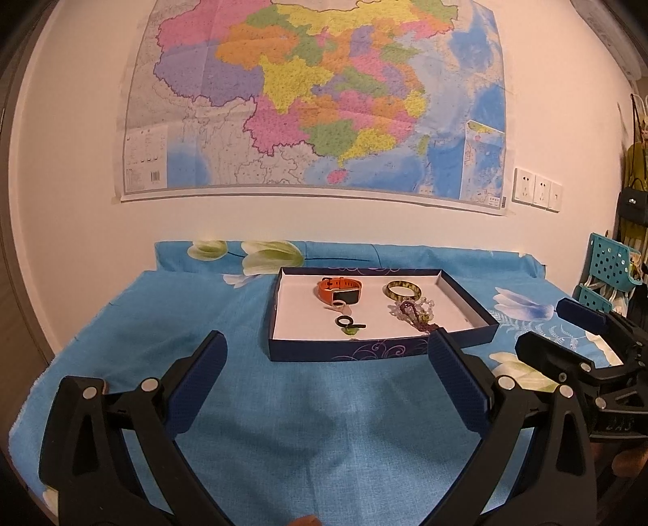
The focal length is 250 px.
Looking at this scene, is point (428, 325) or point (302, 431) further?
point (428, 325)

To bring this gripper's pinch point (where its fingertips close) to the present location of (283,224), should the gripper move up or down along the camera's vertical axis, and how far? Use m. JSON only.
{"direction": "up", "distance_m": 0.105}

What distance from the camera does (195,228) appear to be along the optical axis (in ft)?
1.533

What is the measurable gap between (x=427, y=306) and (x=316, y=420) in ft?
0.840

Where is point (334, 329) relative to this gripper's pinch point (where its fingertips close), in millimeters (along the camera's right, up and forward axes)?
(11, -53, 178)

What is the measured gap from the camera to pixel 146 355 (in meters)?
0.215

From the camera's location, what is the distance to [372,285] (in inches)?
16.55

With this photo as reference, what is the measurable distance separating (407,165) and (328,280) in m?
0.276

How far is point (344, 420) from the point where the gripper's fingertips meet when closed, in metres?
0.119

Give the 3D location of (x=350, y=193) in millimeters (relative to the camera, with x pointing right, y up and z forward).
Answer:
(46, 130, 468)

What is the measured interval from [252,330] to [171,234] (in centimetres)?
33.2

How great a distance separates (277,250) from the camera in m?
0.476

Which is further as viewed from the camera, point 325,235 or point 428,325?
point 325,235

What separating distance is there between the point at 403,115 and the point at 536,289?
486 millimetres

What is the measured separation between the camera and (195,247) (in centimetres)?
46.1

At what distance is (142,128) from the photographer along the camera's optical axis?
0.374 m

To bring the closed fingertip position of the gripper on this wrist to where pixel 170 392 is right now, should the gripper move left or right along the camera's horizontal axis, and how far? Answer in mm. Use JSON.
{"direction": "left", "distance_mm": 52}

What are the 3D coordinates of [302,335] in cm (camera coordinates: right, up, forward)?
(-2.8, -9.1, 29.4)

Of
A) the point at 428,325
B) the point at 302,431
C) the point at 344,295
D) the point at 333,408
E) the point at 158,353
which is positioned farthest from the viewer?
the point at 344,295

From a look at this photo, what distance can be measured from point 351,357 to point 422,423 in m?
0.107

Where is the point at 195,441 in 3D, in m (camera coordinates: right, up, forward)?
(-0.106, -0.147, 0.141)

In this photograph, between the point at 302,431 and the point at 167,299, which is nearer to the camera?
the point at 302,431

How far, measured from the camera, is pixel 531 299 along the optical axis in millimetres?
382

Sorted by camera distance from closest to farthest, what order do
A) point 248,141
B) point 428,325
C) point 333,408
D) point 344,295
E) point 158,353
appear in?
point 333,408, point 158,353, point 428,325, point 344,295, point 248,141

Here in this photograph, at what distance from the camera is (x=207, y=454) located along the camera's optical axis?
13.3 centimetres

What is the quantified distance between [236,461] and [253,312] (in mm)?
214

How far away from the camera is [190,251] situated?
0.460 m
